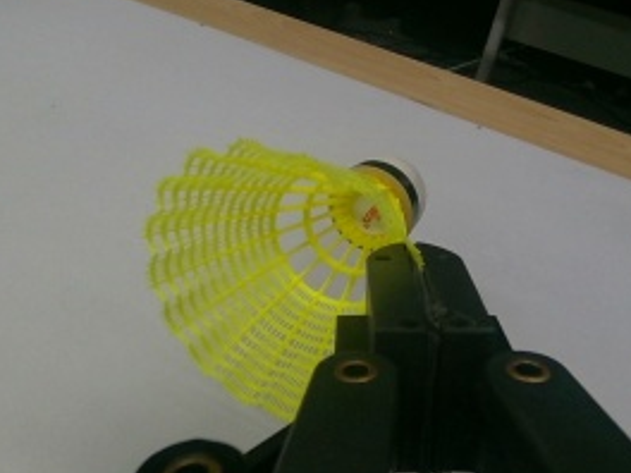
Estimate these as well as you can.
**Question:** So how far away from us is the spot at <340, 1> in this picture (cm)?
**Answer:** around 163.4 centimeters

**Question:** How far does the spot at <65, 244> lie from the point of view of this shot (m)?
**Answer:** around 0.213 meters

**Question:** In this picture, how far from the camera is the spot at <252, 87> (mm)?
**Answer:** around 316 millimeters

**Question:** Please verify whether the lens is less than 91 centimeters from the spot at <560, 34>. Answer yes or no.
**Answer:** no

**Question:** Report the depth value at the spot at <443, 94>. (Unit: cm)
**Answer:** around 36.8 centimeters

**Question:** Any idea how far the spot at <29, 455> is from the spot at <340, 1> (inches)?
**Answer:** around 66.4 inches

